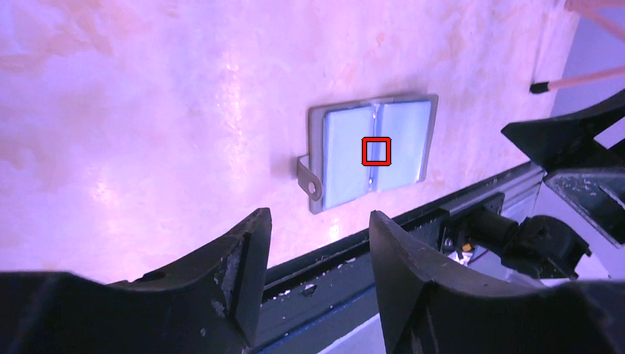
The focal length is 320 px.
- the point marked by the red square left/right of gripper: Right
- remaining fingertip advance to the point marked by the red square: 6in
